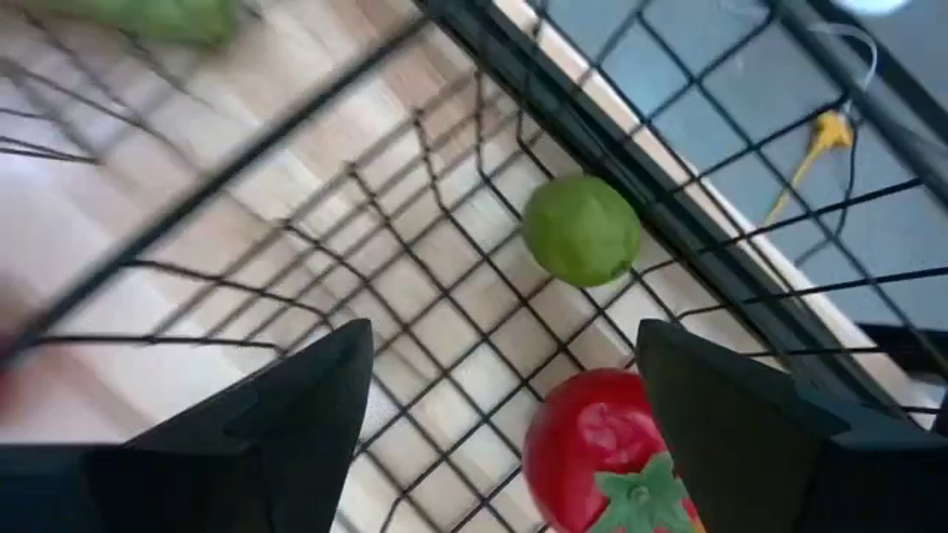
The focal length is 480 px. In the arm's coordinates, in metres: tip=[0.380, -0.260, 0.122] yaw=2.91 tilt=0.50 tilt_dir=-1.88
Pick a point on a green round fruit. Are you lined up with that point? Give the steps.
Green round fruit: at (581, 230)
Going straight down, the gripper lands at: (482, 335)
Offset right in the picture ≈ 0.037 m
Offset up in the picture ≈ 0.043 m
Picture right, in the arm's axes = (cos(yaw), sin(yaw)) = (cos(2.91), sin(2.91)) = (-0.973, 0.230)
Picture up, in the arm's axes = (-sin(yaw), cos(yaw)) = (-0.230, -0.973)
Move = offset right × picture right + offset up × picture up = 0.037 × (-0.973, 0.230) + 0.043 × (-0.230, -0.973) = (-0.046, -0.033) m
Target = tip + move = (0.380, -0.260) + (-0.046, -0.033) = (0.334, -0.293) m
Distance to move = √((-0.046)² + (-0.033)²) = 0.057 m
Lined up (within 0.02 m)? 0.057 ≥ 0.02, so no
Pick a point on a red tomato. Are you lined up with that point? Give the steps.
Red tomato: at (609, 446)
Going straight down, the gripper lands at: (482, 335)
Offset right in the picture ≈ 0.041 m
Offset up in the picture ≈ -0.038 m
Picture right, in the arm's axes = (cos(yaw), sin(yaw)) = (cos(2.91), sin(2.91)) = (-0.973, 0.230)
Picture up, in the arm's axes = (-sin(yaw), cos(yaw)) = (-0.230, -0.973)
Move = offset right × picture right + offset up × picture up = 0.041 × (-0.973, 0.230) + (-0.038) × (-0.230, -0.973) = (-0.031, 0.046) m
Target = tip + move = (0.380, -0.260) + (-0.031, 0.046) = (0.349, -0.214) m
Distance to move = √((-0.031)² + 0.046²) = 0.055 m
Lined up (within 0.02 m)? 0.055 ≥ 0.02, so no
